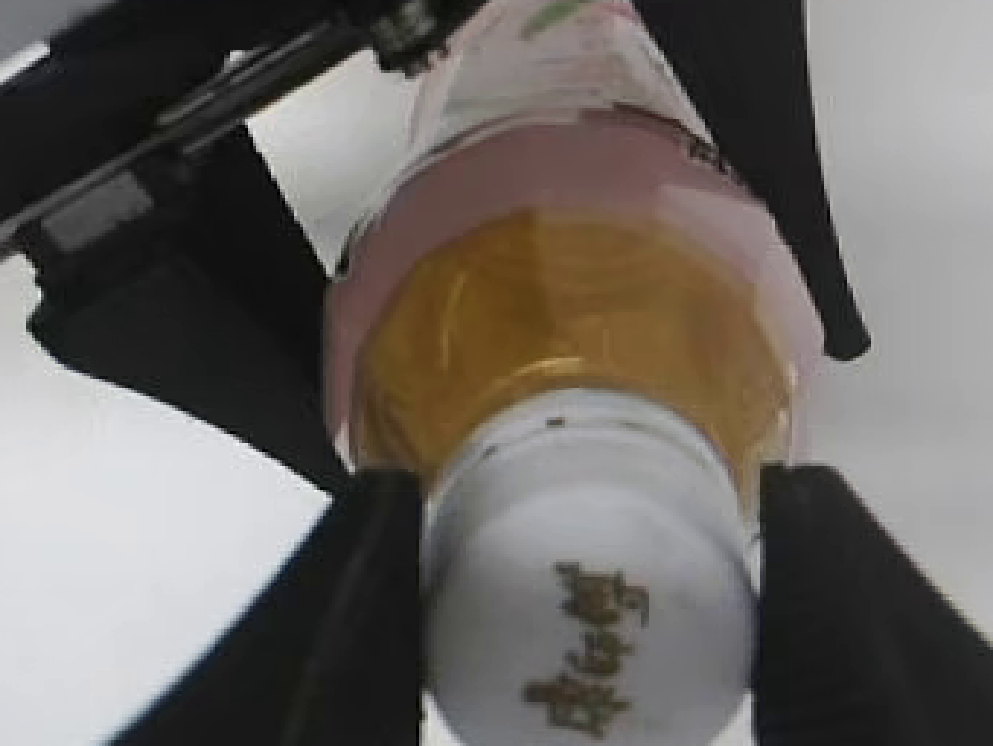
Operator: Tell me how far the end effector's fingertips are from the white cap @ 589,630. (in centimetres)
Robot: 1.1 cm
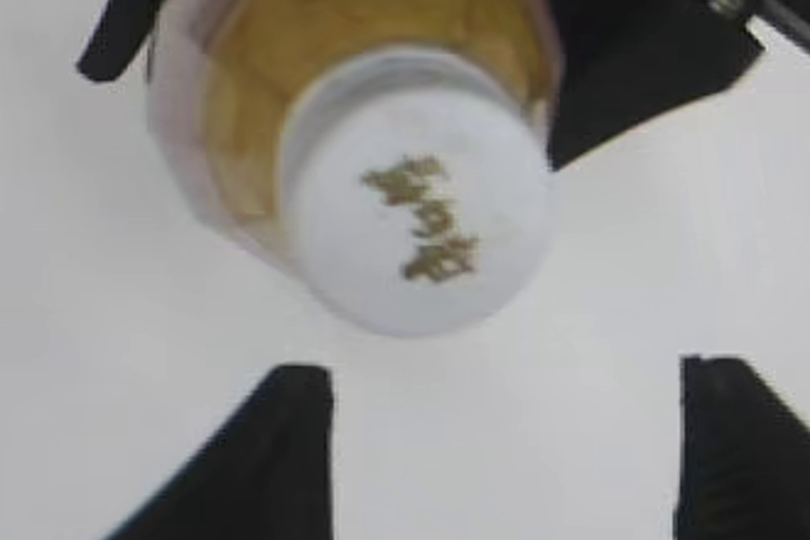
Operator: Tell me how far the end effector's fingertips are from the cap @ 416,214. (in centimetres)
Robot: 3.7 cm
